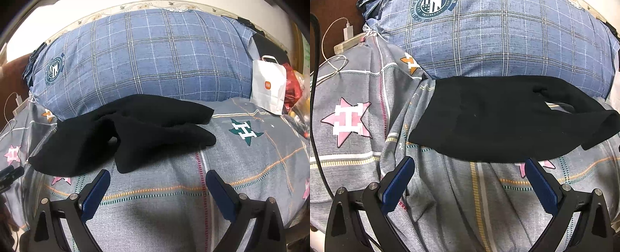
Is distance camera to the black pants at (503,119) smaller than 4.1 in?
no
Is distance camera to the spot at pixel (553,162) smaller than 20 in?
yes
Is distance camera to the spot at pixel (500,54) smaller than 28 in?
yes
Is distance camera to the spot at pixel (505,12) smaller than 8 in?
no
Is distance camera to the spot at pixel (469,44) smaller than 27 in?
yes
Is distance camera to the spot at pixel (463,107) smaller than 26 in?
yes
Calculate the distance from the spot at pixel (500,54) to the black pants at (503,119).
My estimate is 10.1 in.
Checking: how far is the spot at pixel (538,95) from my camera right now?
It's about 11.6 in away.
